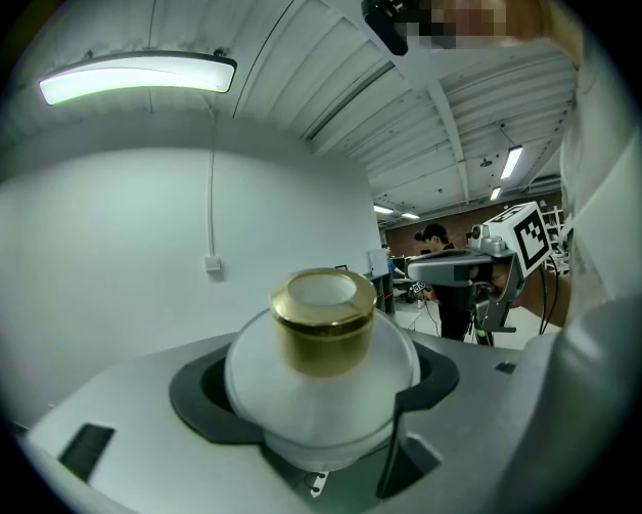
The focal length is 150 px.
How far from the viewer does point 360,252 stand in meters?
1.737

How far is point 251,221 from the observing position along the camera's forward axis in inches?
40.00

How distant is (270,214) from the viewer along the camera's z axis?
1107mm

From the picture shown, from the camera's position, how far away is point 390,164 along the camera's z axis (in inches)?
81.29

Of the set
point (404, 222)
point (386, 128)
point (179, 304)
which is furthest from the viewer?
point (404, 222)

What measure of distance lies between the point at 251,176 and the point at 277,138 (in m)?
0.520

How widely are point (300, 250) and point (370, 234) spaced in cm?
106.8

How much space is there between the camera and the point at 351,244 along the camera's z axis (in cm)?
165.2

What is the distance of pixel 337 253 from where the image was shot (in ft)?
4.955

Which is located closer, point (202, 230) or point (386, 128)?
point (202, 230)

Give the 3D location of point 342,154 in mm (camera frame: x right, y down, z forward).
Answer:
(283, -1321, 1758)

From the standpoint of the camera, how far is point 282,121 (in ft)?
3.727

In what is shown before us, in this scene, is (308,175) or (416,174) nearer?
(308,175)

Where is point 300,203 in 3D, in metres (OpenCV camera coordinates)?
(-0.181, -0.465, 1.285)

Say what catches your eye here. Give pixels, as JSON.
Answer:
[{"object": "small bottle", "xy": [323, 339]}, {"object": "gold cap", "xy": [323, 315]}]

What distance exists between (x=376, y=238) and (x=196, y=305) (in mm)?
2015

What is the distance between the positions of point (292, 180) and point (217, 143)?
678mm

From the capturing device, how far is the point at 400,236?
15.921 feet
